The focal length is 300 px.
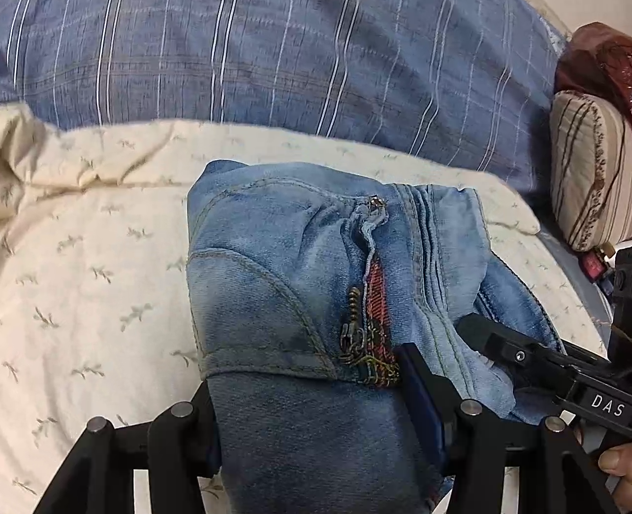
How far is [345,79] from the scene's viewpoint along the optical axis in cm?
34.7

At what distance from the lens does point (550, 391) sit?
0.110 m

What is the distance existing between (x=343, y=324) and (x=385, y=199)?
8.4cm

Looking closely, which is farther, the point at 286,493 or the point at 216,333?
the point at 216,333

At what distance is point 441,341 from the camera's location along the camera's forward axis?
0.128 m

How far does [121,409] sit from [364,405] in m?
0.138

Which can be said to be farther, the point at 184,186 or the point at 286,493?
the point at 184,186

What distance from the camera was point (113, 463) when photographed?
0.169 ft

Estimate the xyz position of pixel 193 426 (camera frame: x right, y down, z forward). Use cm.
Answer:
(-3.6, 4.8, 7.2)

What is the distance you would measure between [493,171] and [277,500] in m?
0.597

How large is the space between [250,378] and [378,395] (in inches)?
1.83

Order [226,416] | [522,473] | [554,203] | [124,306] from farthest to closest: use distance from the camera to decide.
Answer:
[554,203], [124,306], [226,416], [522,473]

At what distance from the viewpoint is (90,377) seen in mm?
135

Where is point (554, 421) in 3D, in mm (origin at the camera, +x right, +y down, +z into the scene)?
(71, 48, 59)

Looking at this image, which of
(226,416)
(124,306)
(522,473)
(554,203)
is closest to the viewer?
(522,473)

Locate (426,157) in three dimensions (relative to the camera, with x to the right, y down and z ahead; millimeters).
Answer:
(179, -164, 453)

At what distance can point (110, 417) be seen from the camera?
0.409 ft

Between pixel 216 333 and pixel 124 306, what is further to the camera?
pixel 124 306

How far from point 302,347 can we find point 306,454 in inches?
1.52

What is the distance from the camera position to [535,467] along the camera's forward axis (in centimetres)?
4.9

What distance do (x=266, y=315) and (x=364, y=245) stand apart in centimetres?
5.8

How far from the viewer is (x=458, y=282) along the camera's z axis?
15.8 centimetres

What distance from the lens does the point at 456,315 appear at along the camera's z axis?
0.150 metres
